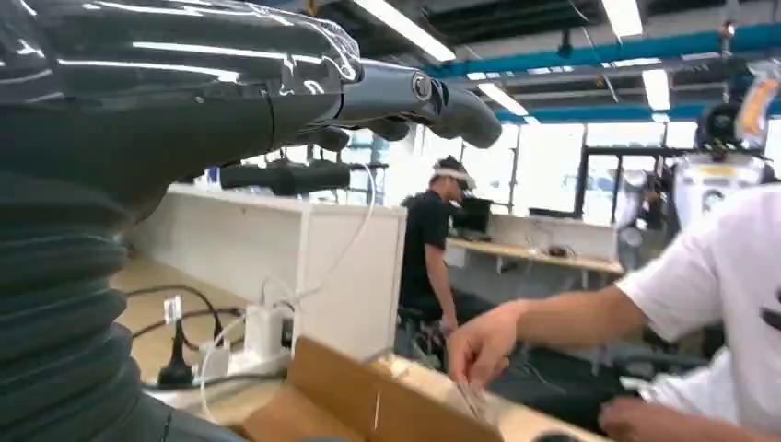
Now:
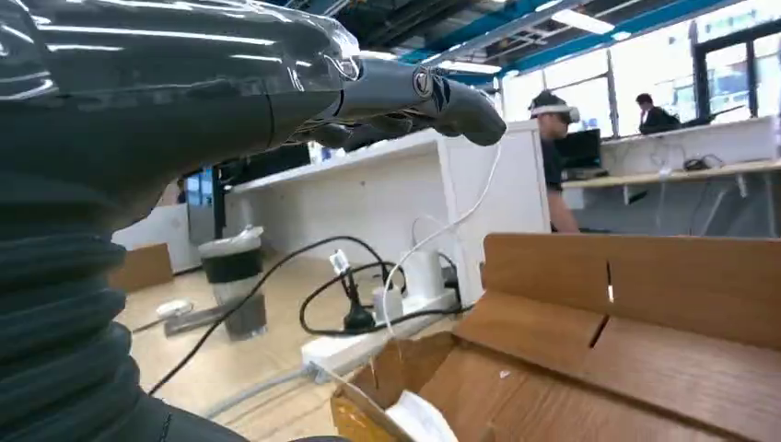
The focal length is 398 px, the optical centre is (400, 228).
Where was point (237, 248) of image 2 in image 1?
hidden
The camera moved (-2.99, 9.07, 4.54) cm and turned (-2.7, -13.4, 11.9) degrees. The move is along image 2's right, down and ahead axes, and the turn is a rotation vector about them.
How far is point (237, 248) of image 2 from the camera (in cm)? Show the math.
In image 1: hidden, so can't triangulate
Depth ≈ 55.2 cm
